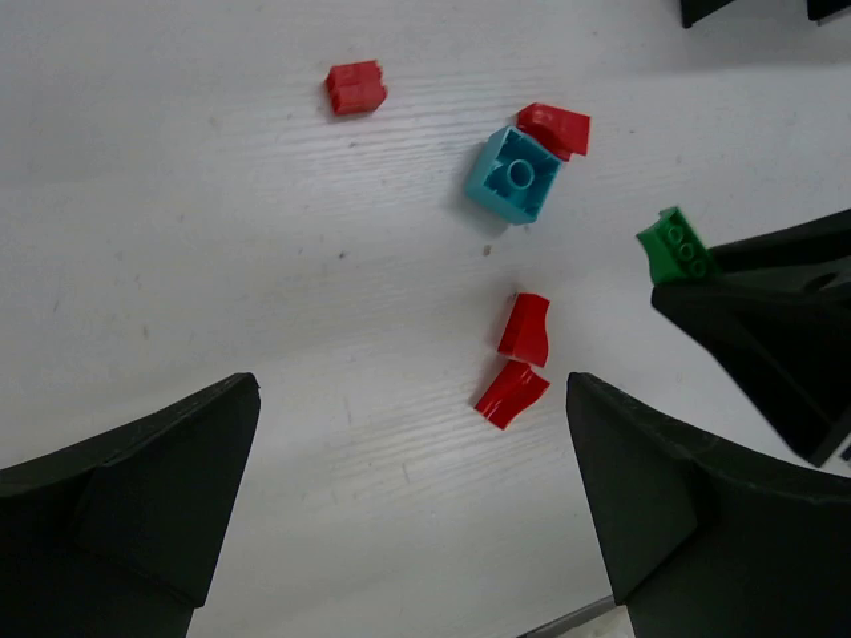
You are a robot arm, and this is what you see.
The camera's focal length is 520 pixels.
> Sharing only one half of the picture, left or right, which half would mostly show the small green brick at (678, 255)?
Right.
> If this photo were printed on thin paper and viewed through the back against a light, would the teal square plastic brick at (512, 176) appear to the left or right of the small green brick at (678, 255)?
Right.
